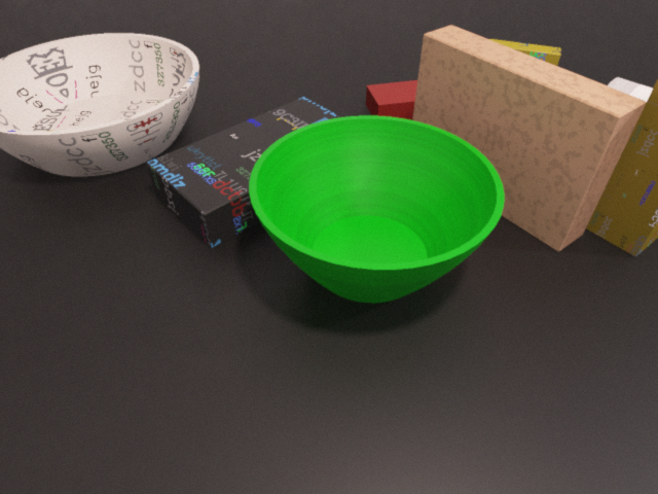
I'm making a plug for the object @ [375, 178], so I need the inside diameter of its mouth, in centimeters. Around 11 cm
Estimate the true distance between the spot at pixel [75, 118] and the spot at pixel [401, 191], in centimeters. Around 25 cm
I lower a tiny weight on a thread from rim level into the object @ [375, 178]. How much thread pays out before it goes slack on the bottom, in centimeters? Around 5 cm
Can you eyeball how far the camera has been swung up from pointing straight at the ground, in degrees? Around 46 deg
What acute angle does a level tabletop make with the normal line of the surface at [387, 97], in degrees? Around 90 deg
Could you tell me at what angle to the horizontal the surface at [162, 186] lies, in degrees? Around 89 deg
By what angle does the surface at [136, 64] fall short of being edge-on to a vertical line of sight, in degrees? Around 26 deg
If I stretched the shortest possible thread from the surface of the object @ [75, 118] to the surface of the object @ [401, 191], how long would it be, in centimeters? Around 9 cm
